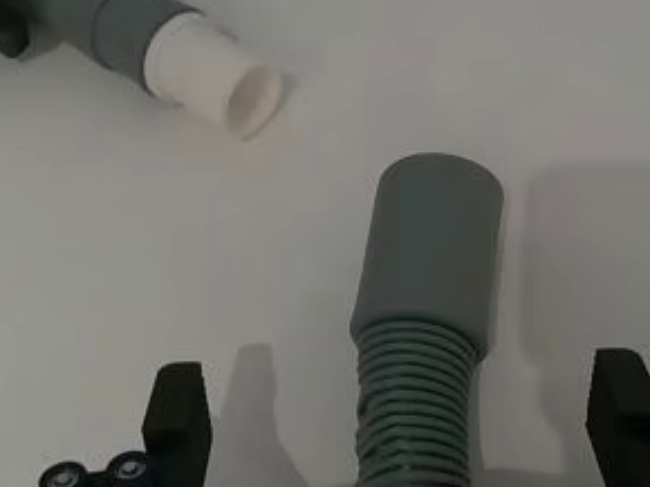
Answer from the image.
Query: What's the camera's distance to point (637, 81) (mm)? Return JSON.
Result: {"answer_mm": 200}
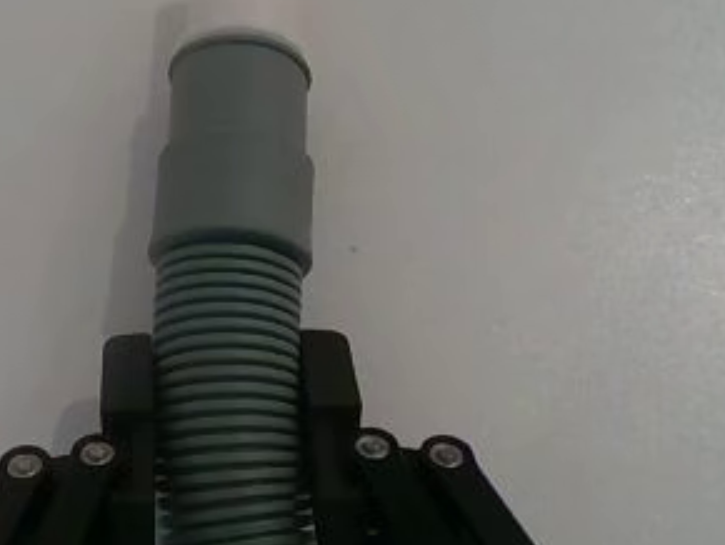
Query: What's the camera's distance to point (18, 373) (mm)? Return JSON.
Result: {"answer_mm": 135}
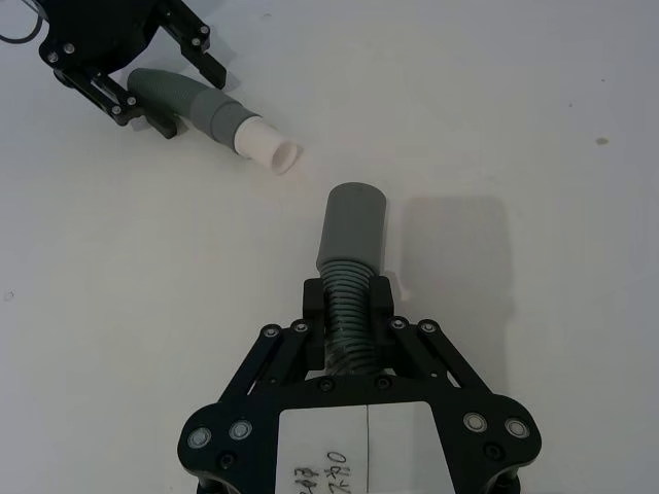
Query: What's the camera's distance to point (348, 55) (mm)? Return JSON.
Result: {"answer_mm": 250}
